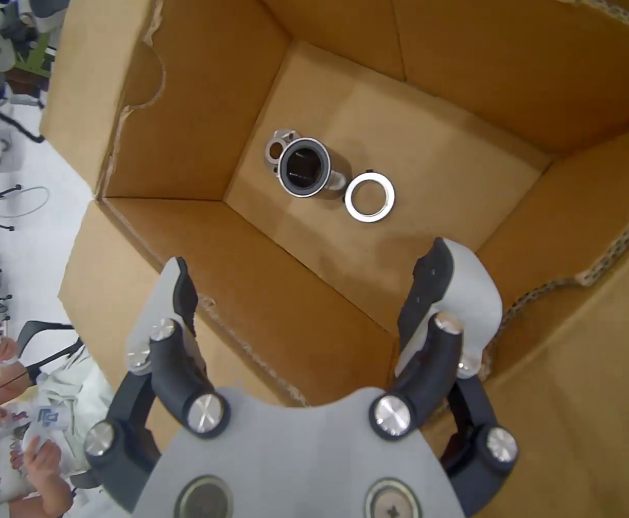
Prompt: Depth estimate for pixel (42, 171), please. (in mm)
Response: Somewhere near 1785 millimeters.

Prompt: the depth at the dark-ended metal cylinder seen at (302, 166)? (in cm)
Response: Close to 22.4 centimeters.

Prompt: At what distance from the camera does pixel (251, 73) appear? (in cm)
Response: It's about 24.6 centimeters away.

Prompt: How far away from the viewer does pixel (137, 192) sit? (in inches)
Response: About 9.1 inches from the camera.

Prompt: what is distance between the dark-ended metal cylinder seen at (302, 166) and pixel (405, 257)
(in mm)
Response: Roughly 139 millimeters in a straight line.

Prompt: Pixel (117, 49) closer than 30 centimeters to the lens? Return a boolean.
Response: true

